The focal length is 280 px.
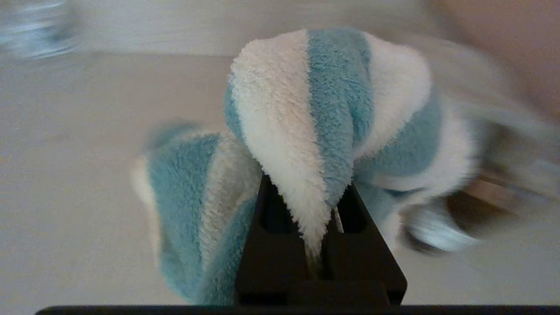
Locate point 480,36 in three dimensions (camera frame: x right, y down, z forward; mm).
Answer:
(274, -169, 383)

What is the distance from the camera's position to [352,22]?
0.45 m

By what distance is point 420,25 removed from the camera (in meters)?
0.46

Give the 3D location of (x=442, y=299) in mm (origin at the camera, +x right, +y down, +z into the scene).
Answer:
(195, 171, 337)

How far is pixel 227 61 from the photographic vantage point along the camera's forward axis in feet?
1.57

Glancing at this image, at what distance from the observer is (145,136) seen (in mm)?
401

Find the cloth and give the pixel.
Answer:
[306, 131]

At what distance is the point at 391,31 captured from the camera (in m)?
0.47

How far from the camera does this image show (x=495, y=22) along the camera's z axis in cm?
36.3

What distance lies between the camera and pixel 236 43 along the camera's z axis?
474 millimetres

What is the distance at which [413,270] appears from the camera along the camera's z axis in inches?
13.86
